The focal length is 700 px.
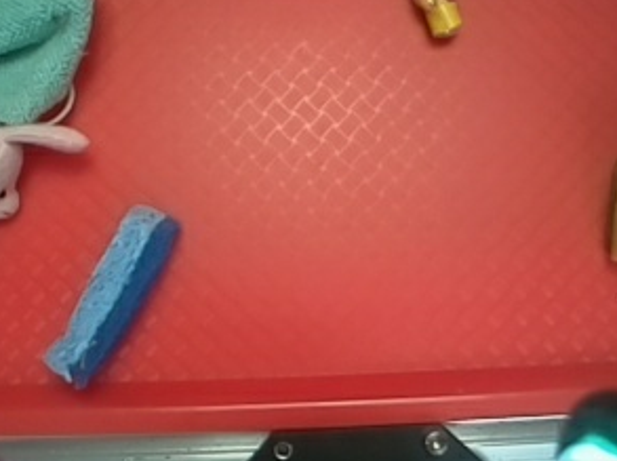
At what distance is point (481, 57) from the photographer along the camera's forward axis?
0.303 m

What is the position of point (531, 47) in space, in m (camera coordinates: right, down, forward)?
(0.098, -0.080, 0.304)

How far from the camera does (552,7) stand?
306mm

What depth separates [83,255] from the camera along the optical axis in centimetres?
29.2

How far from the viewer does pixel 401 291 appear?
0.294 metres

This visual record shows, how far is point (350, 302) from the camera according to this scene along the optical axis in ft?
0.961

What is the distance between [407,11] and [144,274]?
0.159 metres

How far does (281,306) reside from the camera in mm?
292

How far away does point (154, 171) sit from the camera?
296 mm

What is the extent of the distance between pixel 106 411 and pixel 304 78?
0.526ft

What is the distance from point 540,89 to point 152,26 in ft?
0.559

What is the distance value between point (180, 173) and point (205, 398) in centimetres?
9.5

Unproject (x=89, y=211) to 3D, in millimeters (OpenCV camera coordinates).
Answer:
(-93, -8, 294)

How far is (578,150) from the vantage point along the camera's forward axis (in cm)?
30.0

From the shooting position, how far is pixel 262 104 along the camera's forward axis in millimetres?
300

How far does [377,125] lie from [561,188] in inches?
3.29

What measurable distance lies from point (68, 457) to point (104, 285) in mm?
80

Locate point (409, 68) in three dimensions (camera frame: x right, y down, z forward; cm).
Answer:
(4.4, -7.0, 30.2)
